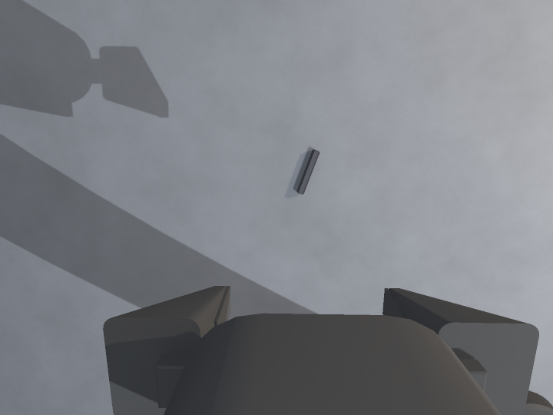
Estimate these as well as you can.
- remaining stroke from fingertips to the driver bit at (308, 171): 15.5 centimetres
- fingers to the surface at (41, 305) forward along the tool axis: 17.1 centimetres
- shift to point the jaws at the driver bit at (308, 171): Right 1.1 centimetres, up 3.4 centimetres
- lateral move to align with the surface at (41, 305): Left 24.5 centimetres
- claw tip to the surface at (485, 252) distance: 23.8 centimetres
